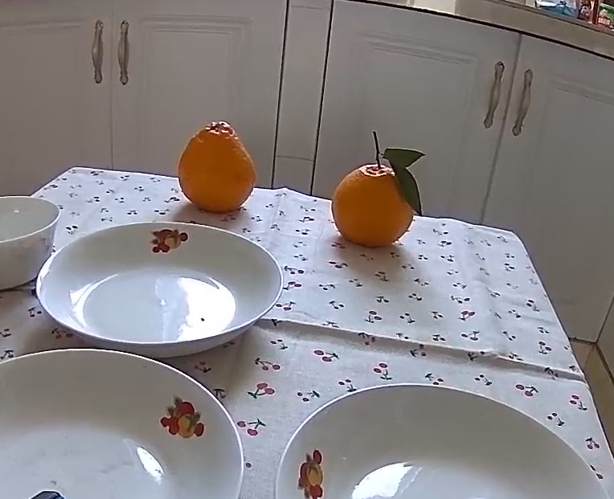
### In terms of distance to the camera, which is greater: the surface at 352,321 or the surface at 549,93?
The surface at 549,93

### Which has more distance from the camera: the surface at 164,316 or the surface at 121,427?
The surface at 164,316

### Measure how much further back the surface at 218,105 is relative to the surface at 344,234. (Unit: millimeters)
649 millimetres

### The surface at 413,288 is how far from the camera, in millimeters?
540 millimetres

